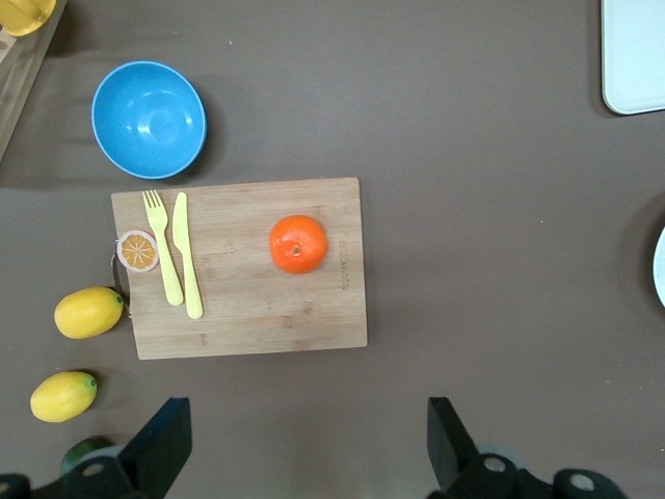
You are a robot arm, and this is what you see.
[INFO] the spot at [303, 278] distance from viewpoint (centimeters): 55.5
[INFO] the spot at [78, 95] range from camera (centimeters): 52.1
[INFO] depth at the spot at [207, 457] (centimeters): 61.9
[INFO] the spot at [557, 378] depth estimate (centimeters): 60.1
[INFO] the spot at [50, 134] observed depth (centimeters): 53.0
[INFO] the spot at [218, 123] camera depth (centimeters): 52.9
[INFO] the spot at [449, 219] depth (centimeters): 55.6
